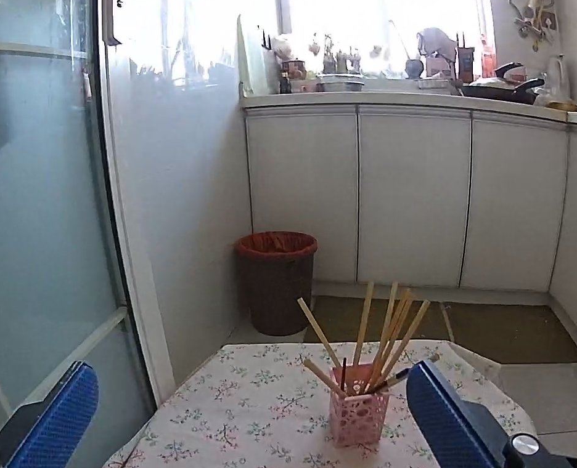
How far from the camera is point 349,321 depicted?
1.303m

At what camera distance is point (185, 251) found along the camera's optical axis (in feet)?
3.045

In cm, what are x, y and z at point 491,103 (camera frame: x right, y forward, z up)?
(68.7, 110.0, 44.5)

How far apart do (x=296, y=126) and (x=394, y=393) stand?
0.962 meters

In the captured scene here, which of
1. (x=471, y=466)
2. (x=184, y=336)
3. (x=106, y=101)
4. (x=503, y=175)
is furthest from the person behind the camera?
(x=503, y=175)

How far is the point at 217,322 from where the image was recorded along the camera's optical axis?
113.3 centimetres

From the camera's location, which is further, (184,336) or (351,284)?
(351,284)

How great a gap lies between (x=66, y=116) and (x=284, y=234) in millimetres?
1013

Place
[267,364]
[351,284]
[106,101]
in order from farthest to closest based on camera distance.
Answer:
[351,284]
[267,364]
[106,101]

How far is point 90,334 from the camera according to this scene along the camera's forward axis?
444 millimetres

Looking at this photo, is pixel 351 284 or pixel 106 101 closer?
pixel 106 101

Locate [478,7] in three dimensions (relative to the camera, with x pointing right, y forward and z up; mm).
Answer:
(990, 1515, 1169)

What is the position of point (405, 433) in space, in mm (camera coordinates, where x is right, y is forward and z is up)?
(182, 492, -293)

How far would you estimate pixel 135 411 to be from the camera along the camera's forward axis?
0.533 m

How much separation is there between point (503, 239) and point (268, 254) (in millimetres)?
859

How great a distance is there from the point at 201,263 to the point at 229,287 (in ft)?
0.765

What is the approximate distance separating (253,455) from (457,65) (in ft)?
5.724

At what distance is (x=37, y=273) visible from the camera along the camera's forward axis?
0.349m

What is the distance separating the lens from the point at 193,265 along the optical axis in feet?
3.217

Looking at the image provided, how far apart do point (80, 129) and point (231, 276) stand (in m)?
0.872

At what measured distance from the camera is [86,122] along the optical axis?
424 millimetres

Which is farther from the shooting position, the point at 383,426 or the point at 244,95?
the point at 244,95

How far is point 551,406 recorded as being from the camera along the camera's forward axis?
0.785 meters
